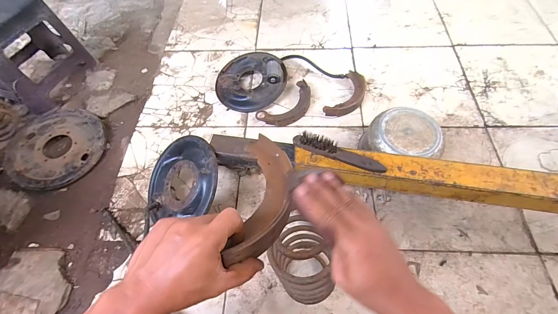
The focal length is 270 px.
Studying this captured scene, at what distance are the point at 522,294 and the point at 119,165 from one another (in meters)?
1.18

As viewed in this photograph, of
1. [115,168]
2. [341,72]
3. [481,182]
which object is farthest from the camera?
[341,72]

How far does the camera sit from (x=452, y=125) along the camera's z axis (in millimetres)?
904

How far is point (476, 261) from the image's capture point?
27.92 inches

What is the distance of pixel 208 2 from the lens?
1.30 meters

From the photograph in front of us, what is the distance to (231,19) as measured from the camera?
1.24 m

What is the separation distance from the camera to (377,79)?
101.6cm

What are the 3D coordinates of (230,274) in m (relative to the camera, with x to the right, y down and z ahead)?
(-0.049, 0.119, 0.274)

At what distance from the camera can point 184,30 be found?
1.22 metres

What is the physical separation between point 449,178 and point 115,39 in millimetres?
1420

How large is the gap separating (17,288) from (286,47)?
1.14 meters

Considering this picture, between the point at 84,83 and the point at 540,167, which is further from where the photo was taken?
the point at 84,83

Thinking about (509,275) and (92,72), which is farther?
(92,72)

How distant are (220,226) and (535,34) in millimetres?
1430

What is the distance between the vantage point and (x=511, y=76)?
971mm

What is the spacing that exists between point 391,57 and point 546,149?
0.58 meters

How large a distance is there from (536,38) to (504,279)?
0.95 m

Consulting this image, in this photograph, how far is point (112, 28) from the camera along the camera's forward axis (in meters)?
1.28

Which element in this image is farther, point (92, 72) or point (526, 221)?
point (92, 72)

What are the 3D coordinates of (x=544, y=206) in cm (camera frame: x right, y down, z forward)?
(61.3, 11.4, 62.6)

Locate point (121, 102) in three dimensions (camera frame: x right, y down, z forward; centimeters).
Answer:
(-59.2, -20.4, 101.6)

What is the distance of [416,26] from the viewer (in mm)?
1132

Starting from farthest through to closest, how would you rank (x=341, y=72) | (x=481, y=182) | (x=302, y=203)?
(x=341, y=72), (x=481, y=182), (x=302, y=203)
